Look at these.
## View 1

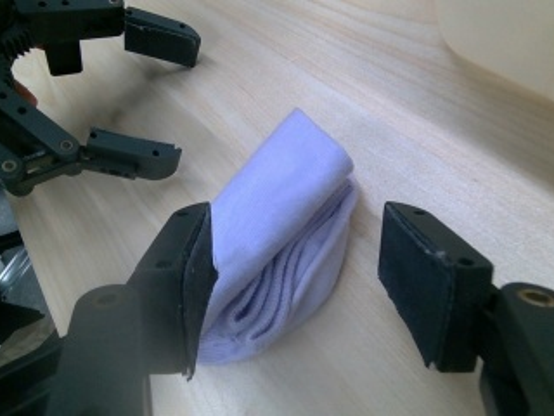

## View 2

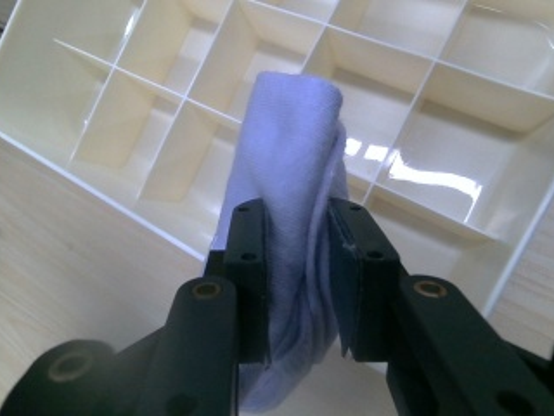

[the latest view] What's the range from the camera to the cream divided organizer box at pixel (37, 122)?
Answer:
About 249 mm.
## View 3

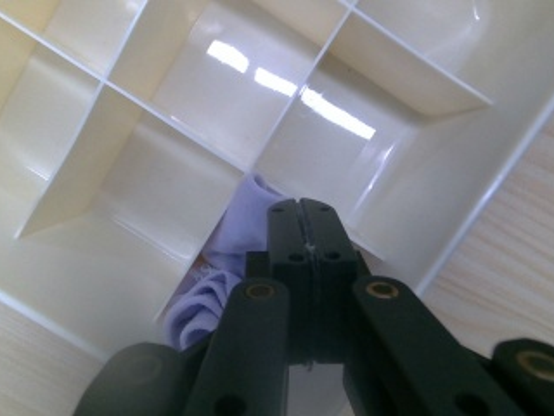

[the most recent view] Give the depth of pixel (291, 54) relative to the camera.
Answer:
About 171 mm.
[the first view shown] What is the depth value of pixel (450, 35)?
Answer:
About 143 mm.
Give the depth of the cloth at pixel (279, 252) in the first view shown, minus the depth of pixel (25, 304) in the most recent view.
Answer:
35 mm.
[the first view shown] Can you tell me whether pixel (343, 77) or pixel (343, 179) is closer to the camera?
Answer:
Pixel (343, 179).
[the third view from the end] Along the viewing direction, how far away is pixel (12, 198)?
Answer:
About 257 mm.
